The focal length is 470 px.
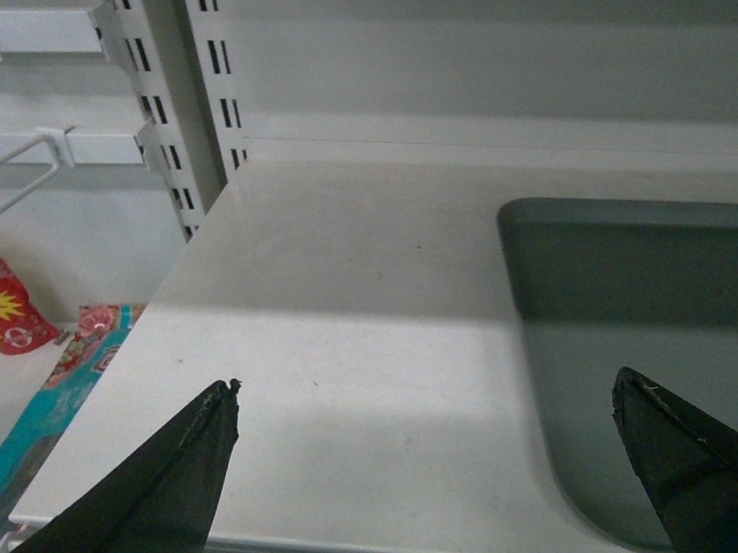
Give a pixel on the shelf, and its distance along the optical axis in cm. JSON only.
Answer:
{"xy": [345, 298], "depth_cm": 31.1}

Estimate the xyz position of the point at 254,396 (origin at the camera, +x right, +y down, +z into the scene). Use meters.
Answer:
(-0.066, 0.060, 0.251)

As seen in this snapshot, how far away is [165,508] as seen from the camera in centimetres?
7.3

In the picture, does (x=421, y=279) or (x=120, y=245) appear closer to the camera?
(x=421, y=279)

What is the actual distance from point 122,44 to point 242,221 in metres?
0.187

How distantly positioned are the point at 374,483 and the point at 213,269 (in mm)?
199

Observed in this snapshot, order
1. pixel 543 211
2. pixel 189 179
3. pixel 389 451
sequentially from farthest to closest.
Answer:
pixel 189 179
pixel 543 211
pixel 389 451

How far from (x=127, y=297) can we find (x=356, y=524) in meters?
0.512

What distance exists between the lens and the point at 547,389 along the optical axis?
0.245 metres

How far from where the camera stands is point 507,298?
30.7cm

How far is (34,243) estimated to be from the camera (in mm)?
541

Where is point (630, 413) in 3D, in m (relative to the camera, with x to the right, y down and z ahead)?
(0.052, 0.026, 0.094)

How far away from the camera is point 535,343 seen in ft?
0.885

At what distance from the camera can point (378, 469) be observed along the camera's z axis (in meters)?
0.219

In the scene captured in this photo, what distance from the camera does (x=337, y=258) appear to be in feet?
1.128

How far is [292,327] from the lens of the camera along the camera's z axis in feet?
0.952

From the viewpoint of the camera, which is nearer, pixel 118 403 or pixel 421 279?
pixel 118 403

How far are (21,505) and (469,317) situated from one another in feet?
0.822
